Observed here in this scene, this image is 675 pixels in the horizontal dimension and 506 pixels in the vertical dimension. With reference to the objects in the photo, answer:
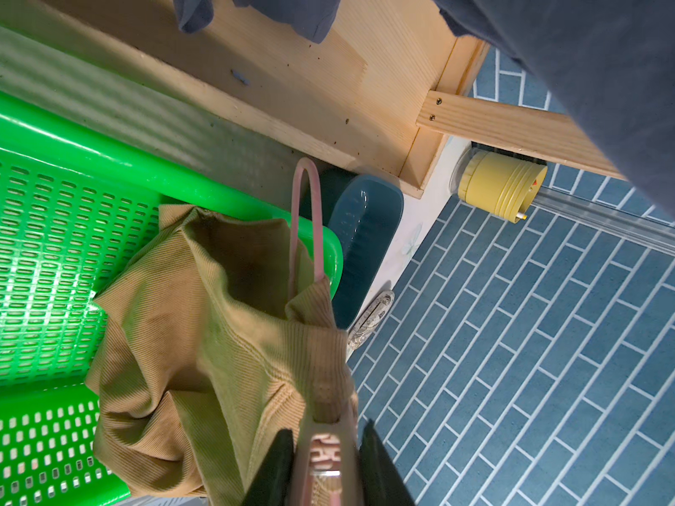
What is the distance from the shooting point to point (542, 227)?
2.260ft

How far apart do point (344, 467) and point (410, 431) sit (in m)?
0.738

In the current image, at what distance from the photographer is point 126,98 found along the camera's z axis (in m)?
0.199

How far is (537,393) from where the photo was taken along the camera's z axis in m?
0.604

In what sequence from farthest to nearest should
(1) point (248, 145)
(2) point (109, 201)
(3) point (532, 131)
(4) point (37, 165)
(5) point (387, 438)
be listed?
(5) point (387, 438) > (3) point (532, 131) > (1) point (248, 145) > (2) point (109, 201) > (4) point (37, 165)

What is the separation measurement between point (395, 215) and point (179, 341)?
12.53 inches

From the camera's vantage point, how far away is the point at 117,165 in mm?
139

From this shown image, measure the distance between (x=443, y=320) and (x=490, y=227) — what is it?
0.251 metres

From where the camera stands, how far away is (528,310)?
65.6 centimetres

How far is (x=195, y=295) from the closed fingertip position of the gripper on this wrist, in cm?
18.0

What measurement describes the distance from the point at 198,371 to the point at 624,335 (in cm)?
76.8

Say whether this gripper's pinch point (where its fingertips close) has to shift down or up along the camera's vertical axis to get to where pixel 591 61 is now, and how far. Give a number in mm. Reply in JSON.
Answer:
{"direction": "up", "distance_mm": 101}

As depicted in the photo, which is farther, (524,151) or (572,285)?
(572,285)

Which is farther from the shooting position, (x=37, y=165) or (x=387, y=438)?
(x=387, y=438)

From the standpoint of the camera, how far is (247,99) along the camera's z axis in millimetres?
255

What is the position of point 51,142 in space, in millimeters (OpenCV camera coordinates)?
(-122, -44, 119)

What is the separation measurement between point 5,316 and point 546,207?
0.892m

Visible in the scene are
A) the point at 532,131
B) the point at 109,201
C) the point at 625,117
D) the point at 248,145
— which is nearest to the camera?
the point at 625,117

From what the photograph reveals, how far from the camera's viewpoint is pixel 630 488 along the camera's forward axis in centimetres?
50.6

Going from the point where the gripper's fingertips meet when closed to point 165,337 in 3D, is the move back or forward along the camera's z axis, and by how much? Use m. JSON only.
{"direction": "forward", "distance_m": 0.134}

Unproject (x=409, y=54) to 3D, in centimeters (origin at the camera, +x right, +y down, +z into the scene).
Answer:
(9.1, -23.4, 38.0)

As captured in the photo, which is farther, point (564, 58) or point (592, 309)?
point (592, 309)

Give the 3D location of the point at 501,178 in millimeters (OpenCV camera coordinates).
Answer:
(337, -139, 608)

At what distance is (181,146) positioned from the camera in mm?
236

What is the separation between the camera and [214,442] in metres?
0.208

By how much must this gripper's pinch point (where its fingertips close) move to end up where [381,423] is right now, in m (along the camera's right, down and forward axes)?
(0.118, 0.365, 0.632)

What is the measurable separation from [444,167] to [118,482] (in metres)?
0.683
